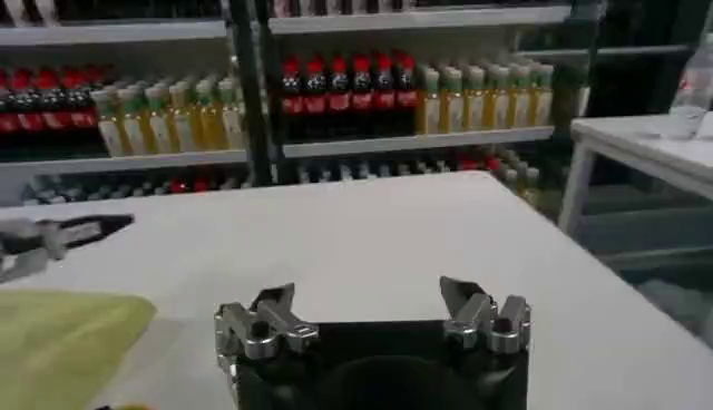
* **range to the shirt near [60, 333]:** 352 mm.
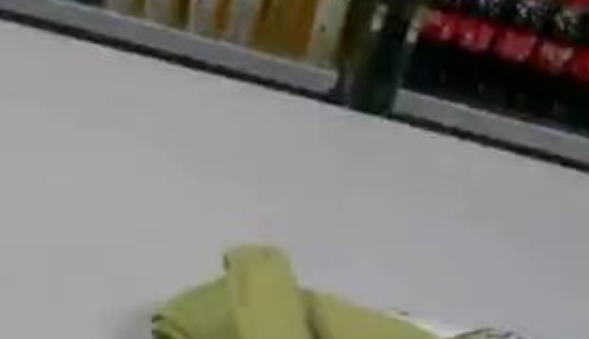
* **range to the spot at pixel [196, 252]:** 303 mm.
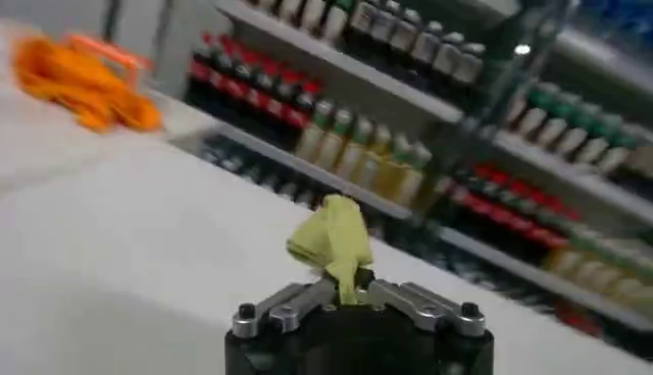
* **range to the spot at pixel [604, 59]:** 1037 mm.
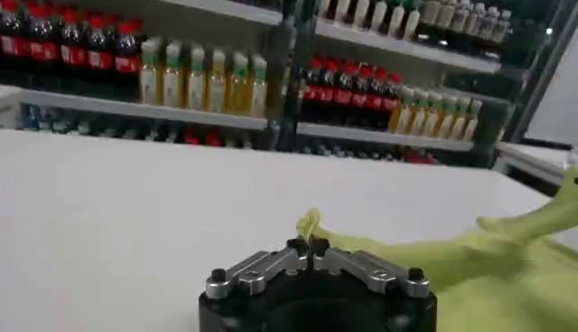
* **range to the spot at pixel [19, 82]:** 877 mm.
